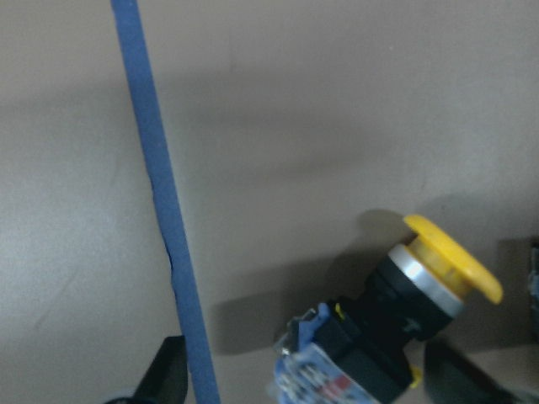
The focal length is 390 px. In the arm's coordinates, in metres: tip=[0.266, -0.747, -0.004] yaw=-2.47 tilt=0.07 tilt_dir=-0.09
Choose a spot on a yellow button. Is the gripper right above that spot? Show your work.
Yellow button: at (438, 268)
Spot straight below the gripper: (302, 343)
Error right in the picture ≈ 0.044 m
Error up in the picture ≈ 0.038 m
Picture right, in the arm's axes = (cos(yaw), sin(yaw)) = (cos(-2.47), sin(-2.47)) = (-0.783, -0.622)
Picture up, in the arm's axes = (-sin(yaw), cos(yaw)) = (0.622, -0.783)
Move = error right × picture right + error up × picture up = 0.044 × (-0.783, -0.622) + 0.038 × (0.622, -0.783) = (-0.011, -0.057) m
New position = tip + move = (0.266, -0.747) + (-0.011, -0.057) = (0.255, -0.804) m
Distance to move = √((-0.011)² + (-0.057)²) = 0.058 m
Lined up (within 0.02 m)? 0.058 ≥ 0.02, so no
